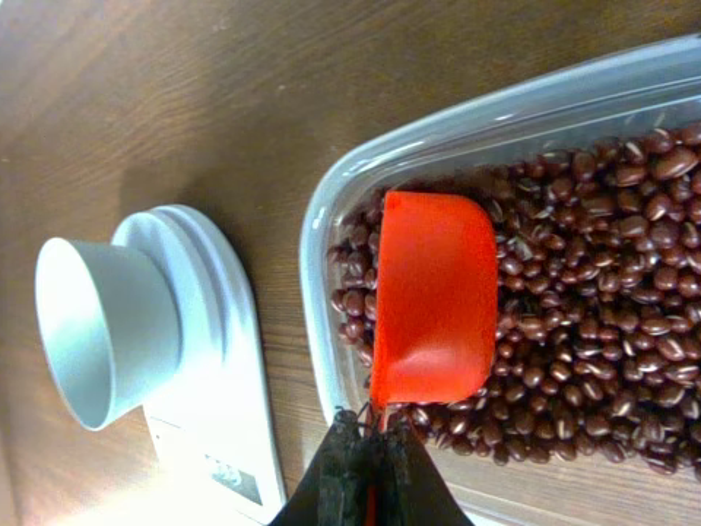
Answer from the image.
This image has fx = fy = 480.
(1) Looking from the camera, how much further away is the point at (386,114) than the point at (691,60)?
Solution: Approximately 141 millimetres.
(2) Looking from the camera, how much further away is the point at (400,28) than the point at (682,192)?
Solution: Approximately 98 millimetres.
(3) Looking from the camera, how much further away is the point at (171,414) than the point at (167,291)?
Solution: Approximately 67 millimetres.
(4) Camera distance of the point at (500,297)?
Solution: Roughly 148 millimetres.
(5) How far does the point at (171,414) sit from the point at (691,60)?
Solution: About 377 millimetres, straight-line.
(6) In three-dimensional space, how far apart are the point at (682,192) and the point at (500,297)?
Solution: Somewhere around 58 millimetres.
